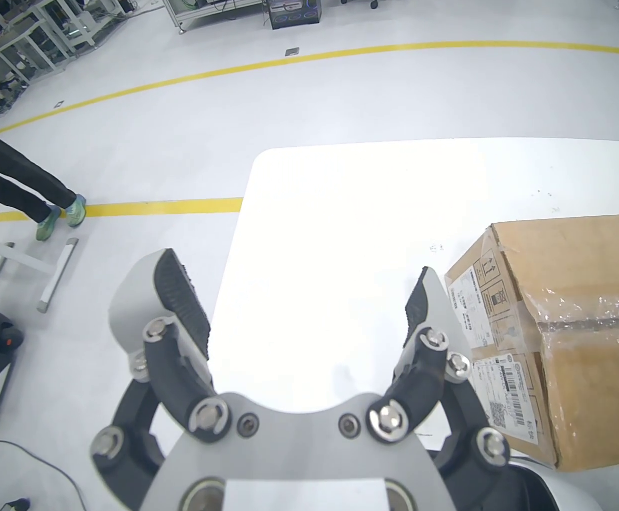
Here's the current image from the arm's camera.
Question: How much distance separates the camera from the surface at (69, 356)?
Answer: Depth: 108.9 cm.

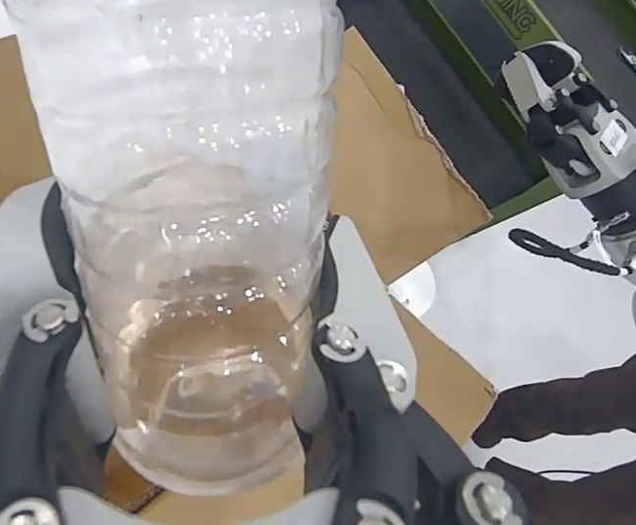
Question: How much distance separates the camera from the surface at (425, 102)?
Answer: Depth: 114.4 cm.

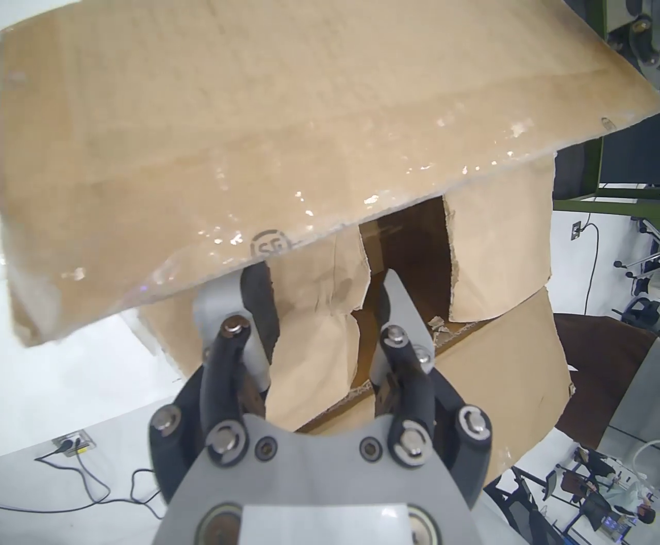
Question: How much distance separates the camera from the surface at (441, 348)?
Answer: Depth: 20.0 cm.

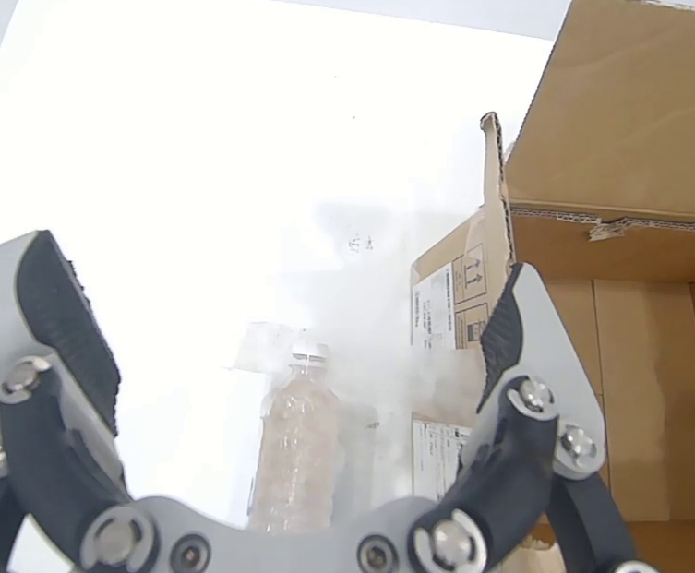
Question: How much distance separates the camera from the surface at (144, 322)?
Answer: Depth: 38.4 cm.

